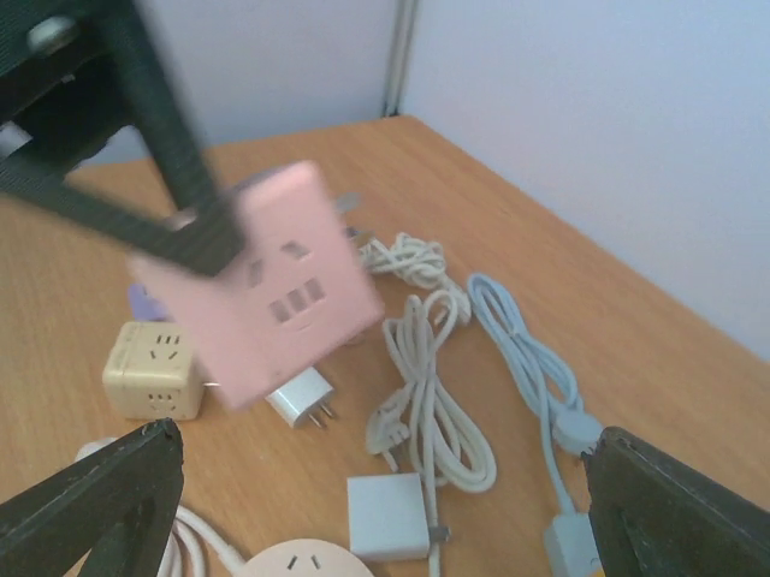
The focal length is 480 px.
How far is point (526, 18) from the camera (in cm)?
60.6
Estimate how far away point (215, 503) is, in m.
0.32
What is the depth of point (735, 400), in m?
0.46
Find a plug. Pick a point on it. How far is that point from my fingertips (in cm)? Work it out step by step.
Where the fingertips would meet: at (384, 452), depth ≈ 9.5 cm
Plug: at (150, 379), depth ≈ 32.1 cm
Forward = object depth - fingertip depth = 32.1 - 9.5 = 22.6 cm
Right of the fingertips ≈ -15.8 cm
Down from the fingertips ≈ 3.1 cm
Distance = √(forward² + right² + down²) = √(22.6² + (-15.8)² + 3.1²) = 27.7 cm
